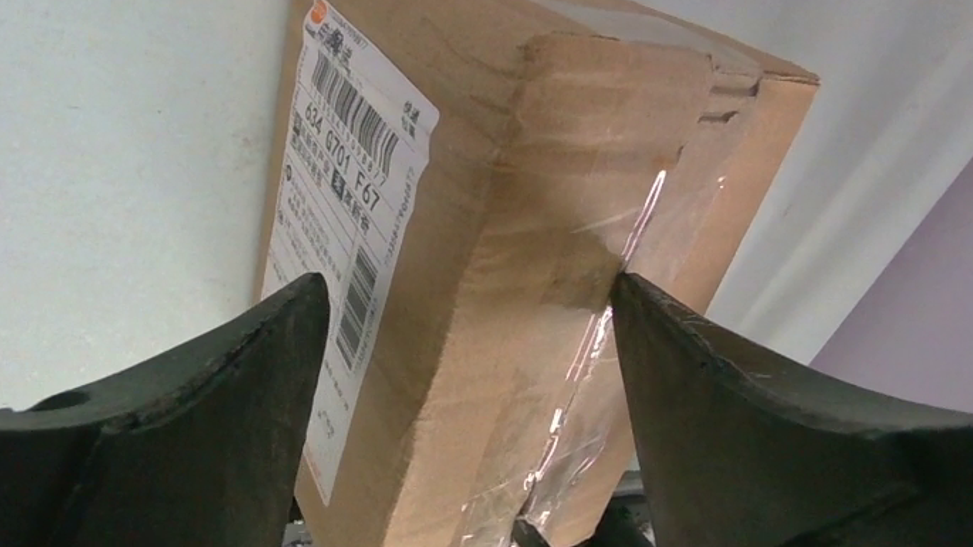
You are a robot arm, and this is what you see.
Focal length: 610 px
Give me the fingertip distance to the white label seen at (362, 115). (Unit: cm) 4.9
